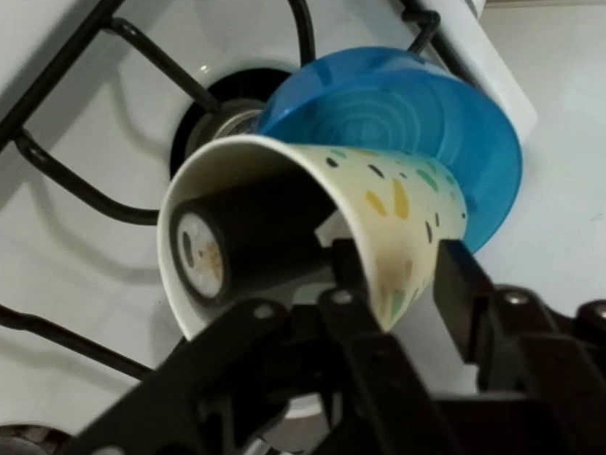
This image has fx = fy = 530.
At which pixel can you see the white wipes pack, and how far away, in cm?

not found

Give the pixel coordinates of the dark cylinder.

(267,232)

Measure the point at (23,298) to the point at (503,25), straight line. I need it in cm.

45.0

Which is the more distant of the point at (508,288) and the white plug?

not in view

